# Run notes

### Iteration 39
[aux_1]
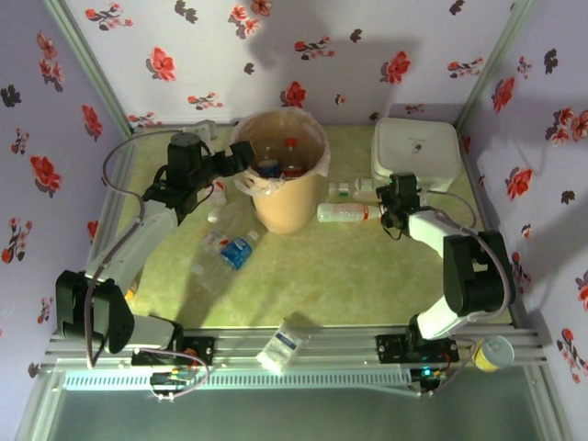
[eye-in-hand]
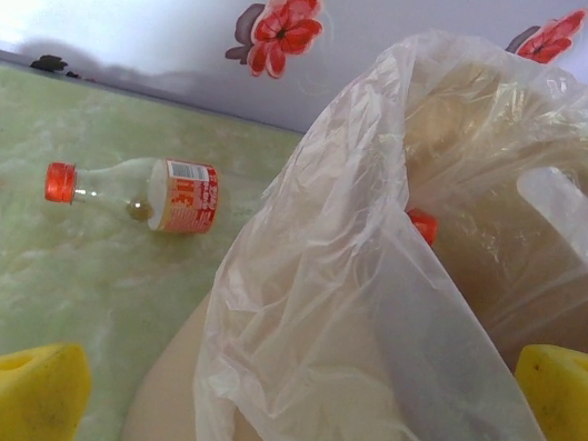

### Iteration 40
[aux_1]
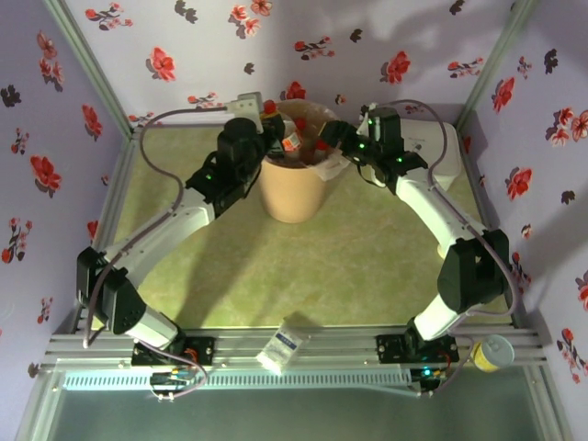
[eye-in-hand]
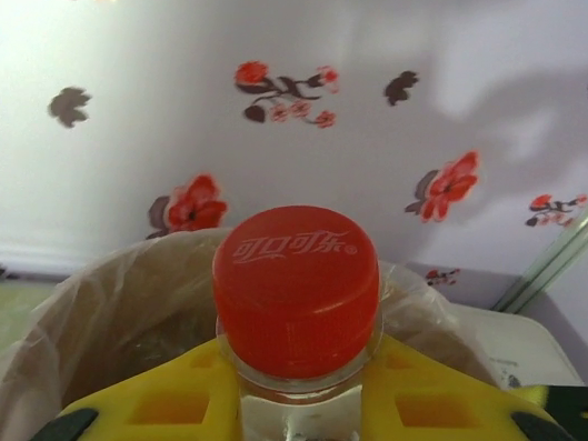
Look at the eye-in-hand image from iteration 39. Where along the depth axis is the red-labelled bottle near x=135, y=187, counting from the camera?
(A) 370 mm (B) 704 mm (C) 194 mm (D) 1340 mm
A
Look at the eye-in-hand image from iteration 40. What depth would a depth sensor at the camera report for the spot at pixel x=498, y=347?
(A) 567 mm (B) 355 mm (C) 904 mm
A
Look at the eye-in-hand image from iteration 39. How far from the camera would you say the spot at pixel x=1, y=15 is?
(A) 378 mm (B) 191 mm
A
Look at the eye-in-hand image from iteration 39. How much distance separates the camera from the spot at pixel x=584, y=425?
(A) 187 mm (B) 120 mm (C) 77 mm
C
